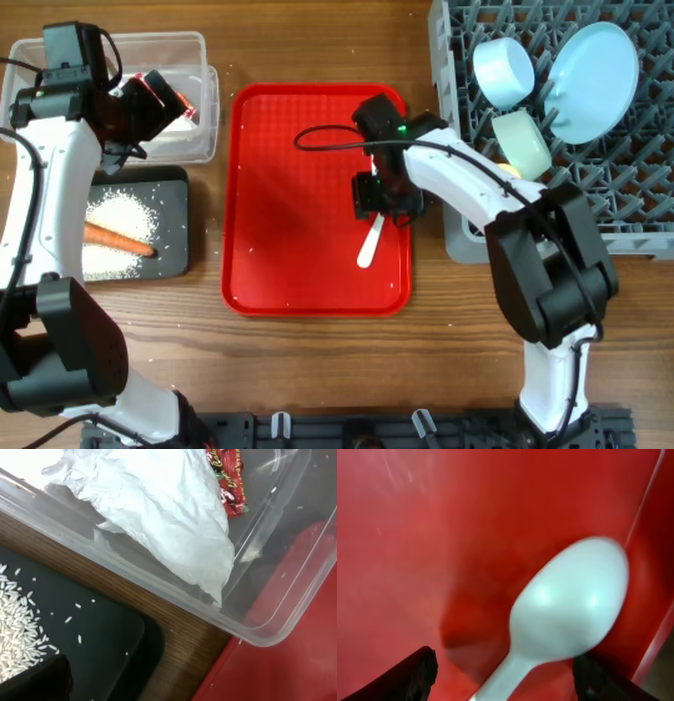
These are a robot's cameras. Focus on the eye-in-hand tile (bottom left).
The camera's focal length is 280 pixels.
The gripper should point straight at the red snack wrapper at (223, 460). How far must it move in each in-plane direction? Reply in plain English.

Jog 11 mm to the right and 51 mm up.

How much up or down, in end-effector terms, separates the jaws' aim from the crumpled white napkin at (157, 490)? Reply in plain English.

Looks like 37 mm up.

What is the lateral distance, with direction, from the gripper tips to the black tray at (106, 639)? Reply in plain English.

Approximately 84 mm to the left.

